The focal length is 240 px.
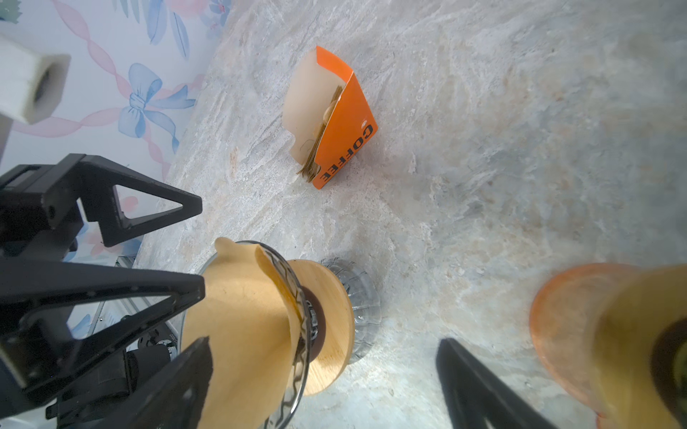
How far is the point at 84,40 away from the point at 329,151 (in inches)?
20.70

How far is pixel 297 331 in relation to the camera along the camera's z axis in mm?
129

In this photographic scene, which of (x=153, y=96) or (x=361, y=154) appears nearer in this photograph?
(x=361, y=154)

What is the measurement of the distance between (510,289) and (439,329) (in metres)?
0.075

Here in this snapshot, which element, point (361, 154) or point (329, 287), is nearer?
point (329, 287)

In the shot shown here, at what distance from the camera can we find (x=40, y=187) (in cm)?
13.3

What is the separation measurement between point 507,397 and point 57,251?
240 mm

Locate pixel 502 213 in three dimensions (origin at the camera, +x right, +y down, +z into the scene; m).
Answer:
(0.176, -0.001, 0.238)

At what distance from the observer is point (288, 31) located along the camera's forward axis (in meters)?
0.441

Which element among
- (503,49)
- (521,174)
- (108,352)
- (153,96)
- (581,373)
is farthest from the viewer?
(153,96)

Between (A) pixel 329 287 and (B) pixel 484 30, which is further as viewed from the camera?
(B) pixel 484 30

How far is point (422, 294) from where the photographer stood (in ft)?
0.853

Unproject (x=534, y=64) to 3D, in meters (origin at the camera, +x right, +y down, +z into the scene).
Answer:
(0.216, -0.145, 0.248)

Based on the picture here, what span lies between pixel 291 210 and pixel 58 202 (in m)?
0.246

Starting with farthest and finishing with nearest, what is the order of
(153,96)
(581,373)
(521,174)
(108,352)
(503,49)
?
(153,96) → (503,49) → (521,174) → (581,373) → (108,352)

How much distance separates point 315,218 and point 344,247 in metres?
0.060

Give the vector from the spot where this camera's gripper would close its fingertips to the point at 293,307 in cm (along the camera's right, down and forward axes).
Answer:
(-1.7, -0.3, 3.8)

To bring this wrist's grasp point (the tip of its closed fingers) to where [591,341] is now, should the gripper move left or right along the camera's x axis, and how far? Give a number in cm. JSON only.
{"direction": "right", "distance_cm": 14.3}

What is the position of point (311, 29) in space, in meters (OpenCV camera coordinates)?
(-0.023, -0.299, 0.413)

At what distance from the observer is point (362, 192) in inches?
12.37

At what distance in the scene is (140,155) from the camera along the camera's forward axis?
1.837 ft

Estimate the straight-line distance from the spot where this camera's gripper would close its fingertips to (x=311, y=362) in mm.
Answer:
113

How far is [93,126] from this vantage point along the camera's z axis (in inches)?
18.96

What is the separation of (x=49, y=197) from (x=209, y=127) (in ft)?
1.363

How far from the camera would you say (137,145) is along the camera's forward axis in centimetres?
54.9

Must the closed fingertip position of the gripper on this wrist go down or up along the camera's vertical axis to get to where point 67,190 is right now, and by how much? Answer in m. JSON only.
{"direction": "up", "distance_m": 0.065}

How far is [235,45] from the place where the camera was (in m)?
0.513
